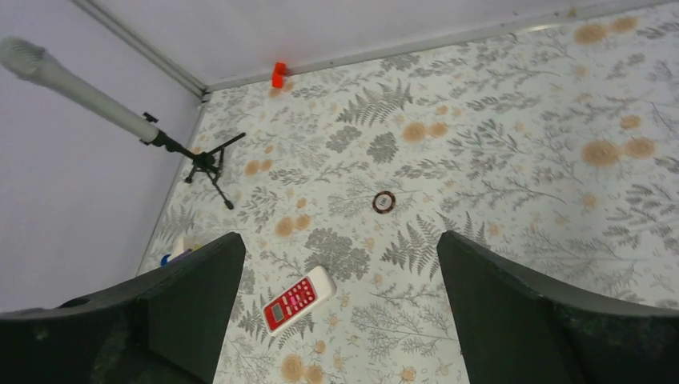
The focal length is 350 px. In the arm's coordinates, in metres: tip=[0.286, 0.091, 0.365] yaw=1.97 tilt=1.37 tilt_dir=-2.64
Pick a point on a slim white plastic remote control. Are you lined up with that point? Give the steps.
Slim white plastic remote control: at (310, 292)
Going straight down, the gripper lands at: (478, 323)
Offset right in the picture ≈ -0.242 m
Offset up in the picture ≈ 0.060 m
Picture right, in the arm's axes = (cos(yaw), sin(yaw)) = (cos(1.97), sin(1.97)) = (-0.389, 0.921)
Picture up, in the arm's axes = (-sin(yaw), cos(yaw)) = (-0.921, -0.389)
Move = offset right × picture right + offset up × picture up = -0.242 × (-0.389, 0.921) + 0.060 × (-0.921, -0.389) = (0.039, -0.246) m
Goal = tip + move = (0.286, 0.091) + (0.039, -0.246) = (0.325, -0.155) m
Length of the move = √(0.039² + (-0.246)²) = 0.249 m
Lined up (within 0.02 m)? 0.249 ≥ 0.02, so no
